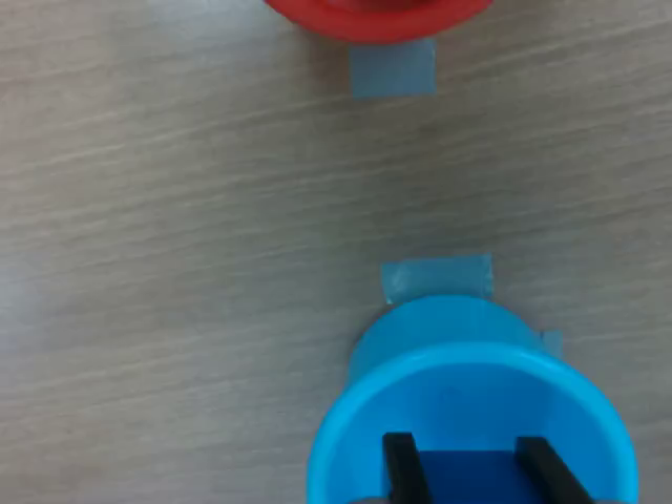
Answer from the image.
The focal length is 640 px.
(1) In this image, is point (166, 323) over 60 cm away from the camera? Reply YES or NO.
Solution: NO.
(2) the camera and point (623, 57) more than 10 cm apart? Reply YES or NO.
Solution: YES.
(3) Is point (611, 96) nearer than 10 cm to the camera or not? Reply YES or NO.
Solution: NO.
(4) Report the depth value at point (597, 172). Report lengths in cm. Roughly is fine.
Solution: About 24 cm.
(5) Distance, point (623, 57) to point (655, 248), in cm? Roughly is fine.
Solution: About 7 cm.
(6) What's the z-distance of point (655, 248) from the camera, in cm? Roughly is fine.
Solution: About 25 cm.
